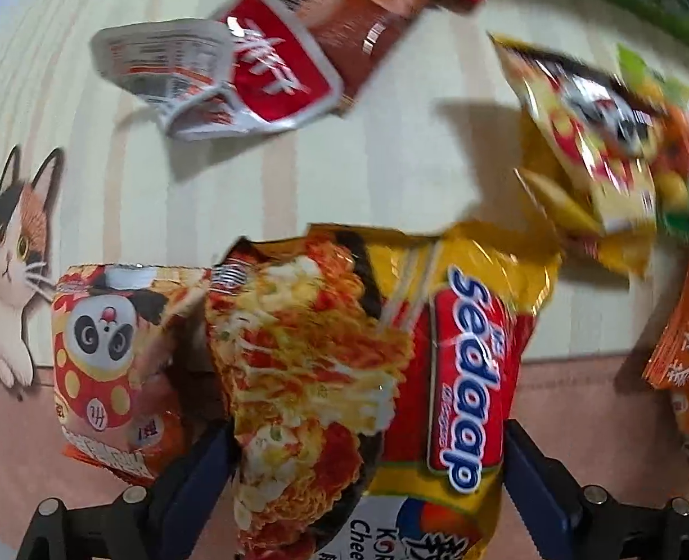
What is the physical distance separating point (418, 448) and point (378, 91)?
0.433 feet

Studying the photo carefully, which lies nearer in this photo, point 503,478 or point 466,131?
point 503,478

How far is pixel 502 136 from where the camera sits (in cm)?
12.4

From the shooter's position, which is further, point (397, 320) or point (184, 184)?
point (184, 184)

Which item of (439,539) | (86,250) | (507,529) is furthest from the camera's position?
(86,250)

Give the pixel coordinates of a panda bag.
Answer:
(102, 360)

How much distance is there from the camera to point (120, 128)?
13.9cm

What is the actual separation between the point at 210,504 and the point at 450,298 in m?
0.09

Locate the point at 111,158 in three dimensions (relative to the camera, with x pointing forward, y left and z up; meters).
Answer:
(0.139, 0.118, 0.065)

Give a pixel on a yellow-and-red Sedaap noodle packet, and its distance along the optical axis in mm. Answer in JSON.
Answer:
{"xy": [468, 371], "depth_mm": 90}

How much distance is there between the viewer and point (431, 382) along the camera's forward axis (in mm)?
89

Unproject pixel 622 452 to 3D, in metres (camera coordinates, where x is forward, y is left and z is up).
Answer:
(0.114, -0.140, -0.082)

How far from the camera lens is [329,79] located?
12.3 centimetres

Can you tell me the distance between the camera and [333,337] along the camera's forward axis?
9.4 centimetres

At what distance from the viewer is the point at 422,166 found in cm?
12.6

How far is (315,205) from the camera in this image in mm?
130

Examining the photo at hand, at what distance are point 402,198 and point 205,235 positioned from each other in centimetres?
8.0

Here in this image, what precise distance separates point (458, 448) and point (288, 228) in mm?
97

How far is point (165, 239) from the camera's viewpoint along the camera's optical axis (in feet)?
0.44
